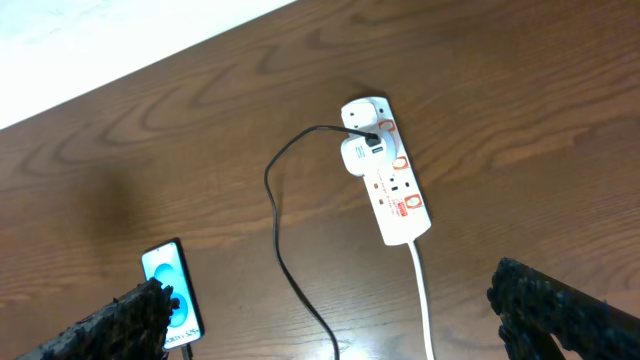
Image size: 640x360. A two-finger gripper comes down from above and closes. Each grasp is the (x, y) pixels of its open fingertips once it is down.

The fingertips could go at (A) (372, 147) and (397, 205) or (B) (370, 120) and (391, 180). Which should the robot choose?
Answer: B

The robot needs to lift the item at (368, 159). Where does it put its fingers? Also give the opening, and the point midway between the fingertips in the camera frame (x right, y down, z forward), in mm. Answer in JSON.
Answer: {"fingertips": [[339, 125], [360, 183]], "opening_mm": 88, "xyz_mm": [45, -34, 448]}

